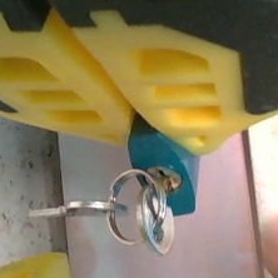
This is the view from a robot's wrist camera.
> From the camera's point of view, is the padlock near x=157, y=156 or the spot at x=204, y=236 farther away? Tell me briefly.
The spot at x=204, y=236 is farther.
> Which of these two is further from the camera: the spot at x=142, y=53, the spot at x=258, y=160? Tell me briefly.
That would be the spot at x=258, y=160.
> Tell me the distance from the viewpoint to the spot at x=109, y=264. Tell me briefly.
Looks like 6.5 inches.
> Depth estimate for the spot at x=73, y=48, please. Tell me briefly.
About 2.5 inches from the camera.
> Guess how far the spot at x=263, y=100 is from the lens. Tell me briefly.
Roughly 2.9 inches from the viewpoint.
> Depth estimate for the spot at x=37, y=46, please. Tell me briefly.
Maybe 2.4 inches.
